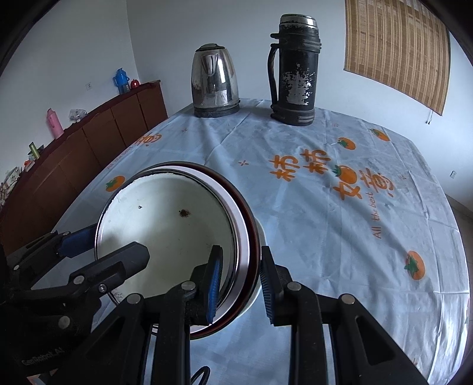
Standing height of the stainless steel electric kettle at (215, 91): 22.1 cm
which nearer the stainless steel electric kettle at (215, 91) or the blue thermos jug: the stainless steel electric kettle
